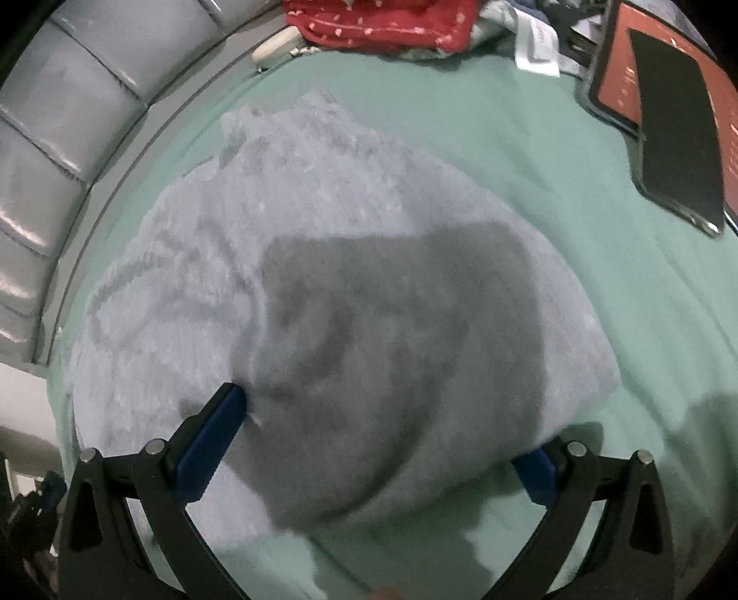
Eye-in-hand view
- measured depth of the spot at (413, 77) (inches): 6
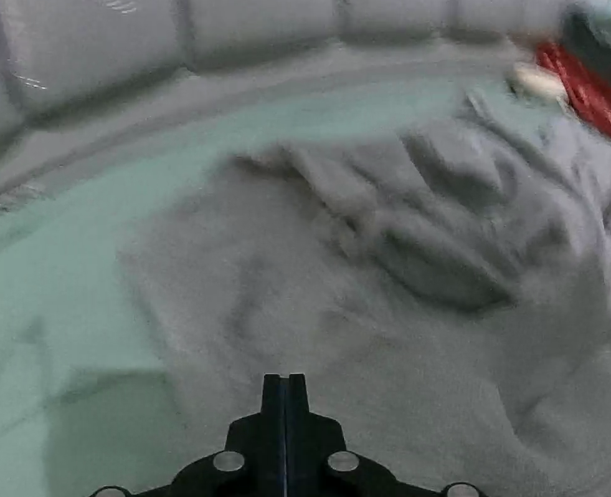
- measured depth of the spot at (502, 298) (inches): 9
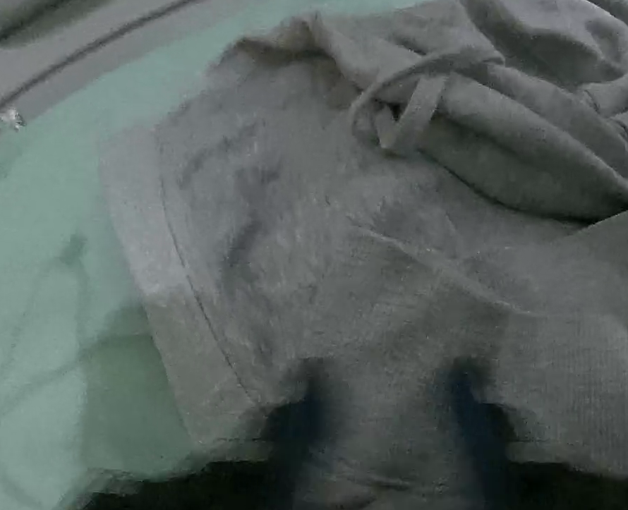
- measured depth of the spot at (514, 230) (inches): 6
